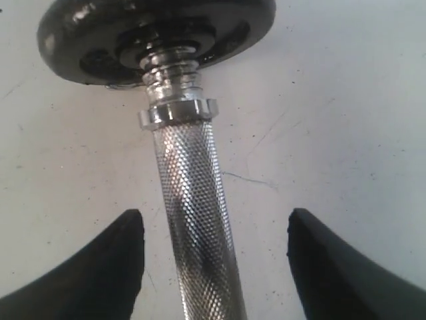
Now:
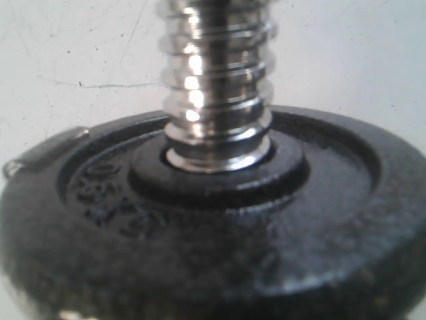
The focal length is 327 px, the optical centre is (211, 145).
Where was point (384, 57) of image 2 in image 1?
out of view
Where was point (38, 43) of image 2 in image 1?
hidden
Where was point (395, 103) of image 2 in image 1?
out of view
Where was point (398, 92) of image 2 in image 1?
out of view
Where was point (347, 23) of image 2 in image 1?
out of view
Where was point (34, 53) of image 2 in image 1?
hidden
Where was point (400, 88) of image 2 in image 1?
out of view
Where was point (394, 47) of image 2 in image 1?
out of view
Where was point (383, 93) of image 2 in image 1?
out of view
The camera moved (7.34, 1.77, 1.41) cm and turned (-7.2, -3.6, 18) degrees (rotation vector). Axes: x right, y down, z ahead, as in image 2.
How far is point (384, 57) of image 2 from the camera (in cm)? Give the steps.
Match in image 1: out of view, so can't triangulate
Depth ~ 18.3 cm
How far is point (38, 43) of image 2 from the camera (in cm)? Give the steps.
Match in image 1: hidden, so can't triangulate
Depth ~ 17.3 cm
